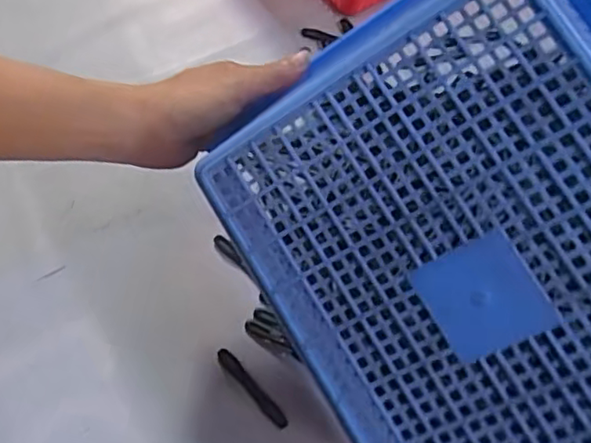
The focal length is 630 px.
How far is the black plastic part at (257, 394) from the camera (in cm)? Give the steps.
Edge pixels: (218, 350), (286, 426)
True size ≈ 7.4 cm
Size in the image = √((286 - 218)² + (426 - 350)²) = 102 px
Depth = focal length · true size / size in the image = 630 · 7.4 / 102 = 45.7 cm
